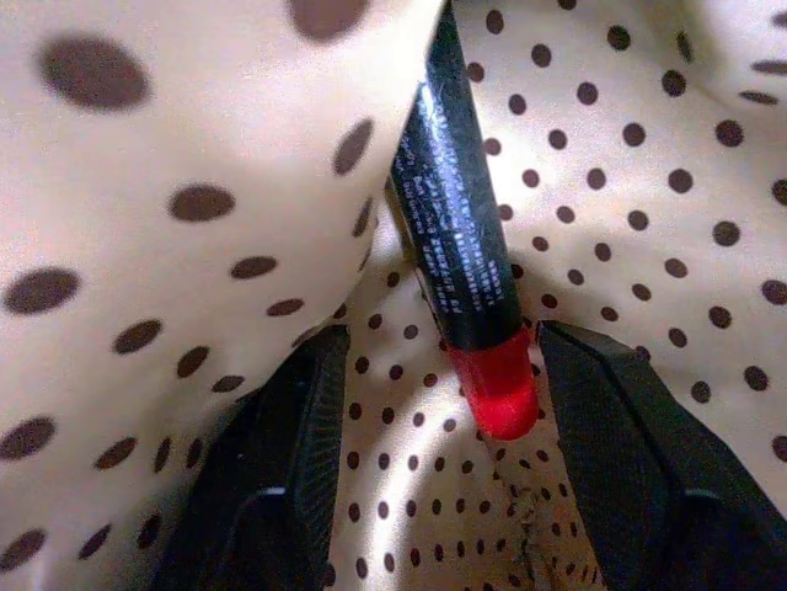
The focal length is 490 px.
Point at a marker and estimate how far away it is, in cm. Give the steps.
Position in the image: (440, 179)
Edge pixels: (411, 237), (499, 217)
Size in the image = √((499 − 411)² + (237 − 217)²) = 90 px
Real size ≈ 1.8 cm
Depth = focal length × real size ÷ size in the image = 490 × 1.8 ÷ 90 = 9.8 cm
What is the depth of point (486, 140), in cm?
10.2
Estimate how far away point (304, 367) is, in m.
0.087
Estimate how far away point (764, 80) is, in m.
0.066
